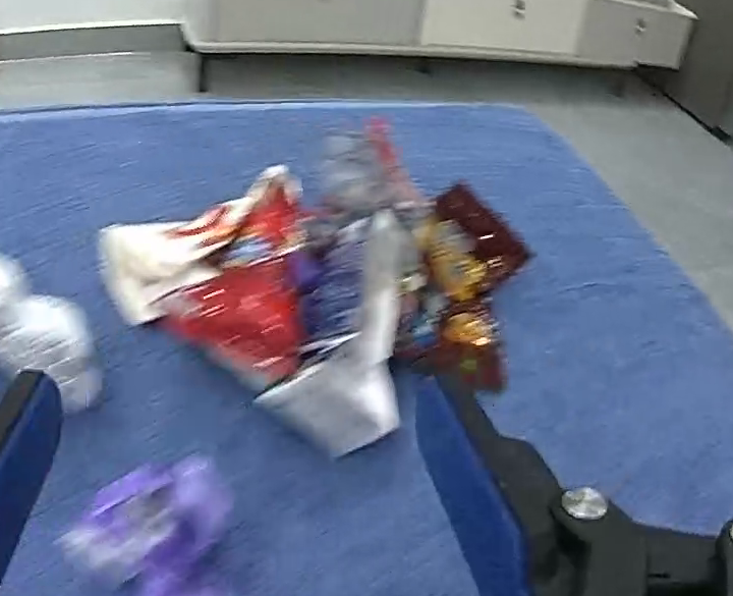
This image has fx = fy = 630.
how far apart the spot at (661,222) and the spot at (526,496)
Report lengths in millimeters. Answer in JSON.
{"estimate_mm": 1600}
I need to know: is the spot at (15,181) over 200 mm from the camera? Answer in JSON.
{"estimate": true}
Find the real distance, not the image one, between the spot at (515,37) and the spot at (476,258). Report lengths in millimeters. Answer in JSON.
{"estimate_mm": 1636}
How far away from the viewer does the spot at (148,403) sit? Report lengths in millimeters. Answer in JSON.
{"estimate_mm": 309}
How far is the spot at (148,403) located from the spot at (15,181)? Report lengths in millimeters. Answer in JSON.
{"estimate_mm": 232}
